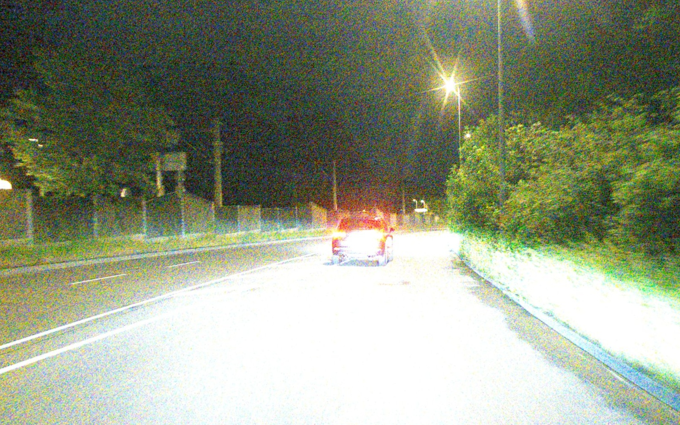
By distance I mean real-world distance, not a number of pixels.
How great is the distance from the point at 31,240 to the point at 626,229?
19.1 metres

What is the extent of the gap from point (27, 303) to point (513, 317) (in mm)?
8627

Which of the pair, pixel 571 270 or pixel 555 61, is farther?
pixel 555 61

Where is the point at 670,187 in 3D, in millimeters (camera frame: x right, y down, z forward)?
(4020, -289, 8704)

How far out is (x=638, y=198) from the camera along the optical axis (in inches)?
385

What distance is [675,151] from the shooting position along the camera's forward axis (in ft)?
29.0

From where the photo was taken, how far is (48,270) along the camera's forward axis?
21923mm

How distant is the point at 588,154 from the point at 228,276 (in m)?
9.64

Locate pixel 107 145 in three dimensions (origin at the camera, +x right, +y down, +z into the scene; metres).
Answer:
(-8.37, -2.28, 26.76)

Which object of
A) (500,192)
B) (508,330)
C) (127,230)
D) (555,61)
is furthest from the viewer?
(555,61)

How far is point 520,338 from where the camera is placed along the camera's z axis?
384 inches

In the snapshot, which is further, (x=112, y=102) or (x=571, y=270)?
(x=112, y=102)

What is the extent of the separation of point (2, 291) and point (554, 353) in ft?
40.1

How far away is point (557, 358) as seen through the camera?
325 inches

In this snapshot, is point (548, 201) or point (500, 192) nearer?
point (548, 201)

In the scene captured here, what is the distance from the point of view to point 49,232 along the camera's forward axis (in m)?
25.1

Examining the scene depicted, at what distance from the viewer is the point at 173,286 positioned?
16976 mm

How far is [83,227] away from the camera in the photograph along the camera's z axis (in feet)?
89.0

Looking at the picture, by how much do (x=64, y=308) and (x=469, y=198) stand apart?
1826cm

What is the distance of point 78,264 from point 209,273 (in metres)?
5.38

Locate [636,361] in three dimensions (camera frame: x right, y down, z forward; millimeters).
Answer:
(2988, 1433, 7220)

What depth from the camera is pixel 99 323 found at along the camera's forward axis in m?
10.8

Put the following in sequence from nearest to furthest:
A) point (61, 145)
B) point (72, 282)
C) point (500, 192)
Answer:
point (72, 282) → point (500, 192) → point (61, 145)
